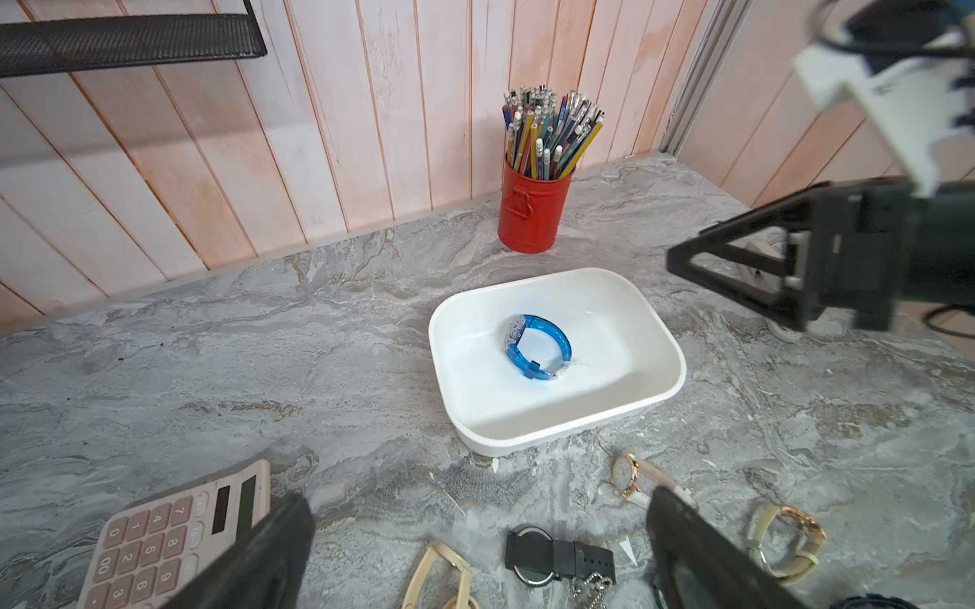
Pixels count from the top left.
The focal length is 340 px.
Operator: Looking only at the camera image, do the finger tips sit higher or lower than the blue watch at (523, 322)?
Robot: lower
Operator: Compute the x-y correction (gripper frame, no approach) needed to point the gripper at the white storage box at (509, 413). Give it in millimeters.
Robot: 32 right / 164 down
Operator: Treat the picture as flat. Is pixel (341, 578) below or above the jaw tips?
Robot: below
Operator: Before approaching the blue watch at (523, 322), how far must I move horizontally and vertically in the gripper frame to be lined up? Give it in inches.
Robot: 2.0 right / 3.8 down
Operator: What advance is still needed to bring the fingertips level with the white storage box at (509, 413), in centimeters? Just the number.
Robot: 21.3
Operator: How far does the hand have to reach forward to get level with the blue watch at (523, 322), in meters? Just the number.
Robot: 0.277
